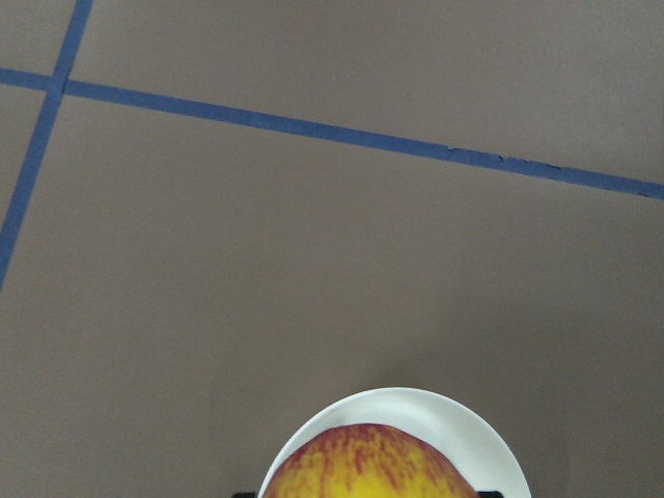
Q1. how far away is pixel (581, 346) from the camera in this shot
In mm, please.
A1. It's roughly 272 millimeters from the lens.

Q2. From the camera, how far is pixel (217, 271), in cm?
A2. Maybe 27.2 centimeters.

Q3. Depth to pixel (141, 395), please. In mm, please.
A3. It's roughly 258 millimeters from the lens.

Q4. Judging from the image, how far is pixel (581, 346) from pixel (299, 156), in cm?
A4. 19.6 centimeters or so.

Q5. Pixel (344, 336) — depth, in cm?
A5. That's 26.8 centimeters.

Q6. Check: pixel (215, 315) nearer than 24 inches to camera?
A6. Yes.

